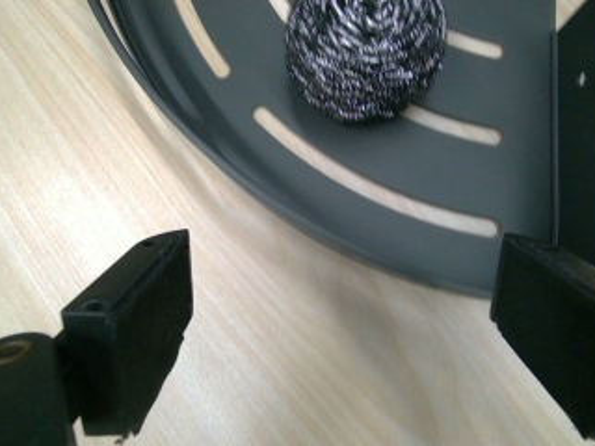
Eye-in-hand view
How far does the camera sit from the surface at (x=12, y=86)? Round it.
19 centimetres
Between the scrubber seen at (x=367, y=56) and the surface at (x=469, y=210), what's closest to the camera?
the scrubber seen at (x=367, y=56)
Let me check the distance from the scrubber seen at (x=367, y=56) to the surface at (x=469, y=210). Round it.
8 centimetres
